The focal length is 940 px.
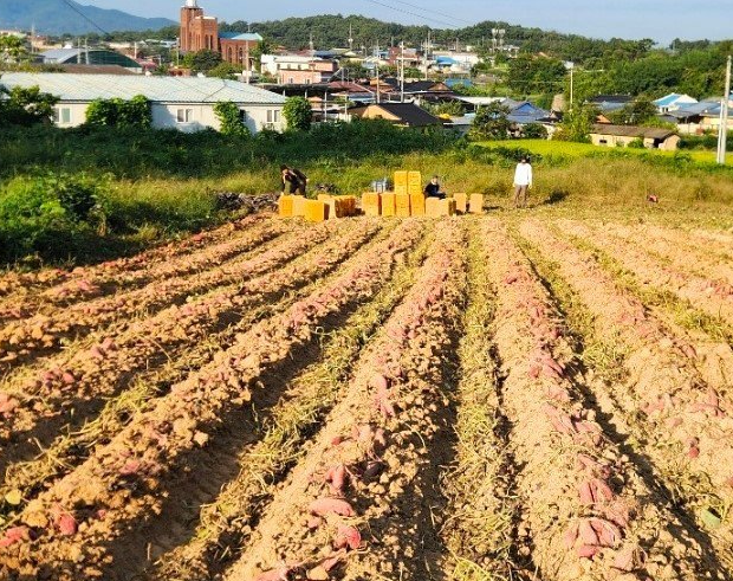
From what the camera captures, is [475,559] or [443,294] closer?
[475,559]

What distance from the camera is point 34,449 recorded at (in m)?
5.82

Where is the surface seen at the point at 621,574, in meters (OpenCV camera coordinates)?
(1.16, 1.30, 4.46)

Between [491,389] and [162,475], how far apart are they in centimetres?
305

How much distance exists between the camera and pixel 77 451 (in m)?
5.80

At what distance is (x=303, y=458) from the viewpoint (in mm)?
5958

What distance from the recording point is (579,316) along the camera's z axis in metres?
10.6

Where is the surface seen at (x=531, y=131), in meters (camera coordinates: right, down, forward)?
(11.11, -10.74, 63.91)

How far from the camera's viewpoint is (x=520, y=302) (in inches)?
415

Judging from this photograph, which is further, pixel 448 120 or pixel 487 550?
pixel 448 120

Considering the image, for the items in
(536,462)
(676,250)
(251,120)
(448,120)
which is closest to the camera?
(536,462)

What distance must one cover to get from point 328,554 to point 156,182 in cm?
1583

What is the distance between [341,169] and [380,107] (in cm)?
3303

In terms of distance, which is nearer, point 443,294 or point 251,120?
point 443,294

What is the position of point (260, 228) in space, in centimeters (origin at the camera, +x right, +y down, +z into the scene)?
(-201, -117, 1766)

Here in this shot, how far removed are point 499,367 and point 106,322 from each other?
12.3 ft

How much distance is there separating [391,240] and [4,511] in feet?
37.8

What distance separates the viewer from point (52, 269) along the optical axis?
11.8 meters

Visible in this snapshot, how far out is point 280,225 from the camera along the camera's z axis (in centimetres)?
1848

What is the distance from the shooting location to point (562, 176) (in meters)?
27.8

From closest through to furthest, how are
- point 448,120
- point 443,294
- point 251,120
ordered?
point 443,294 < point 251,120 < point 448,120

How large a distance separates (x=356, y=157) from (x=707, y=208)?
10.9m

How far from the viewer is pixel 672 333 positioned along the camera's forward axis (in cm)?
953
